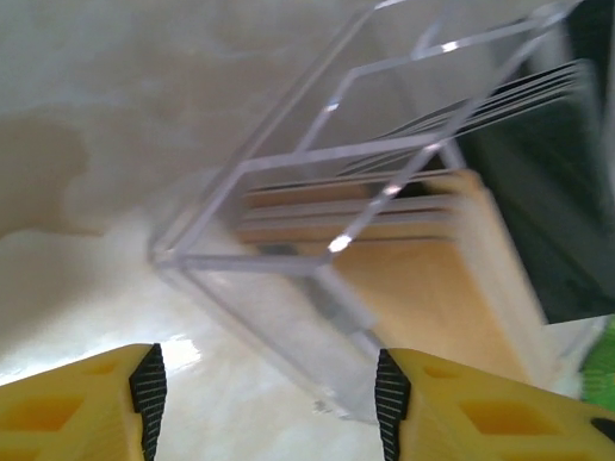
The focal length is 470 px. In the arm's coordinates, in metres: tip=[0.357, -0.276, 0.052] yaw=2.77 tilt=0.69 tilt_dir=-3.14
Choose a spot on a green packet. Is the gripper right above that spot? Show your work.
Green packet: pixel (609, 355)
Going straight down, the gripper lands at: (185, 304)
Gap right in the picture ~ 0.301 m
Gap up in the picture ~ -0.116 m
Picture right, in the arm's axes = (cos(yaw), sin(yaw)) = (cos(2.77), sin(2.77)) = (-0.932, 0.363)
Picture up, in the arm's axes = (-sin(yaw), cos(yaw)) = (-0.363, -0.932)
Move = gap right * picture right + gap up * picture up = 0.301 * (-0.932, 0.363) + (-0.116) * (-0.363, -0.932) = (-0.238, 0.217) m
Target = tip + move = (0.357, -0.276) + (-0.238, 0.217) = (0.119, -0.059) m
Length of the move = sqrt((-0.238)**2 + 0.217**2) = 0.322 m
Lined up (within 0.02 m)? 0.322 >= 0.02, so no
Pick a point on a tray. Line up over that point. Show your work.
Tray: pixel (286, 147)
Going straight down, the gripper lands at: (185, 304)
Gap right in the picture ~ 0.032 m
Gap up in the picture ~ 0.039 m
Picture right, in the arm's axes = (cos(yaw), sin(yaw)) = (cos(2.77), sin(2.77)) = (-0.932, 0.363)
Picture up, in the arm's axes = (-sin(yaw), cos(yaw)) = (-0.363, -0.932)
Move = gap right * picture right + gap up * picture up = 0.032 * (-0.932, 0.363) + 0.039 * (-0.363, -0.932) = (-0.044, -0.025) m
Target = tip + move = (0.357, -0.276) + (-0.044, -0.025) = (0.313, -0.301) m
Length of the move = sqrt((-0.044)**2 + (-0.025)**2) = 0.051 m
Lined up already (within 0.02 m)? 0.051 >= 0.02, so no
